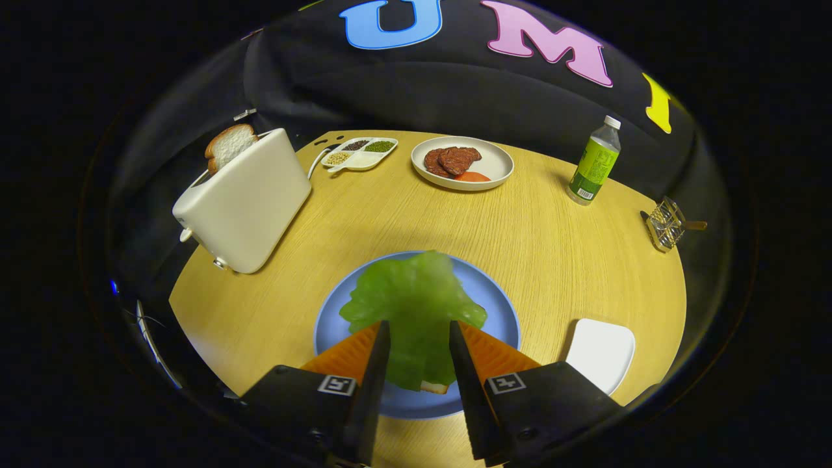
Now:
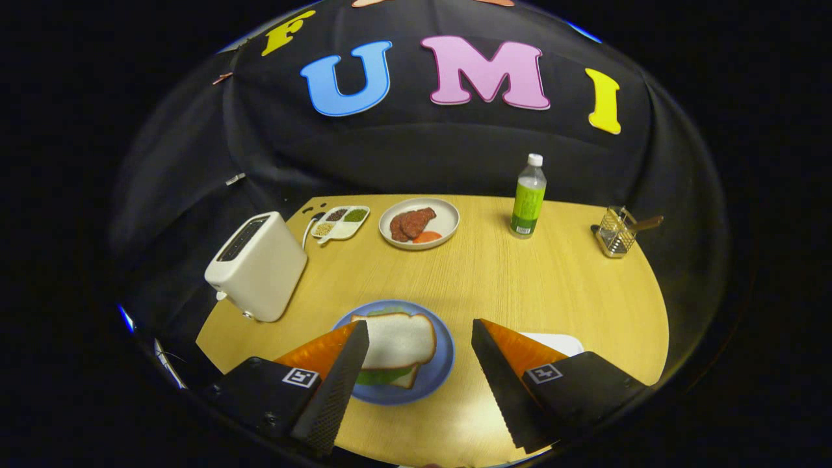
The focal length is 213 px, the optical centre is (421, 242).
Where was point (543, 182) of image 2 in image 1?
[616, 146]
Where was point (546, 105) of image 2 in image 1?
[609, 84]
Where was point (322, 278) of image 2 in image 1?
[327, 216]
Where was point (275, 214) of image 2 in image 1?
[278, 131]
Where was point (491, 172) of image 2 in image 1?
[544, 131]
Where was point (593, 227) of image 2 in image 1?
[642, 214]
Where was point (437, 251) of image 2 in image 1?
[486, 196]
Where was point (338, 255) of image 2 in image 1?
[352, 187]
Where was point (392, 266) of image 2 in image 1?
[426, 207]
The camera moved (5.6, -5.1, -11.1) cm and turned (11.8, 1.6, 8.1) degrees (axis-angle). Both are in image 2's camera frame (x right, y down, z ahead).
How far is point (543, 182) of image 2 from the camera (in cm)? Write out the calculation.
Same point in image 1: (616, 146)
Lens distortion: too large to triangulate
Depth ≈ 36.3 cm
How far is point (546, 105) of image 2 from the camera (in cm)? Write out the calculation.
Same point in image 1: (609, 84)
Lens distortion: too large to triangulate
Depth ≈ 41.5 cm
